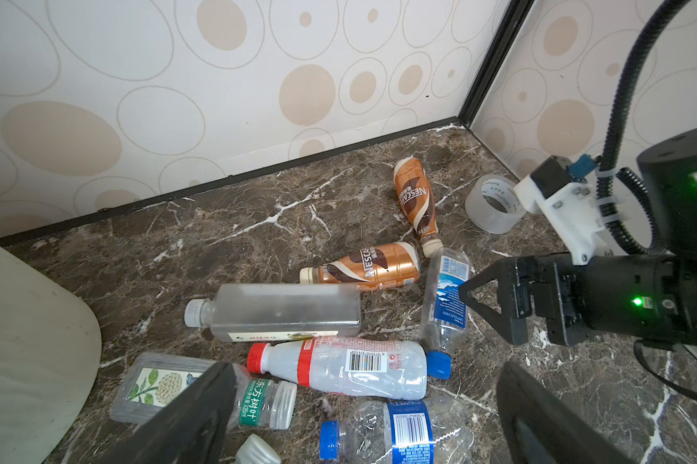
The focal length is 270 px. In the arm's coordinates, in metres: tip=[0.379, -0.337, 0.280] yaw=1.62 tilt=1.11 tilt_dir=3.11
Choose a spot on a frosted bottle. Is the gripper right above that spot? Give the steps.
Frosted bottle: at (351, 366)
Where the gripper would land: (330, 420)
Offset right in the picture: about 0.019 m
Offset up in the picture: about 0.044 m
Picture right, in the arm's axes = (cos(yaw), sin(yaw)) = (cos(1.62), sin(1.62)) = (-0.049, 0.999)
Picture up, in the arm's axes = (-sin(yaw), cos(yaw)) = (-0.999, -0.049)
Move = offset right * picture right + offset up * picture up = 0.019 * (-0.049, 0.999) + 0.044 * (-0.999, -0.049) = (-0.045, 0.017) m
New position = tip + move = (0.379, -0.337) + (-0.045, 0.017) = (0.334, -0.320) m
Distance to move = sqrt((-0.045)^2 + 0.017^2) = 0.048 m
Lined up (within 0.02 m)? 0.048 >= 0.02, so no
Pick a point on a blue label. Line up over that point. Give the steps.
Blue label: at (409, 415)
Where the gripper would land: (330, 420)
Offset right in the picture: about 0.080 m
Offset up in the picture: about 0.002 m
Picture right, in the arm's axes = (cos(yaw), sin(yaw)) = (cos(1.62), sin(1.62)) = (-0.049, 0.999)
Picture up, in the arm's axes = (-sin(yaw), cos(yaw)) = (-0.999, -0.049)
Move = offset right * picture right + offset up * picture up = 0.080 * (-0.049, 0.999) + 0.002 * (-0.999, -0.049) = (-0.006, 0.080) m
New position = tip + move = (0.379, -0.337) + (-0.006, 0.080) = (0.373, -0.257) m
Distance to move = sqrt((-0.006)^2 + 0.080^2) = 0.080 m
Lined up before the move (within 0.02 m)? 0.080 >= 0.02, so no
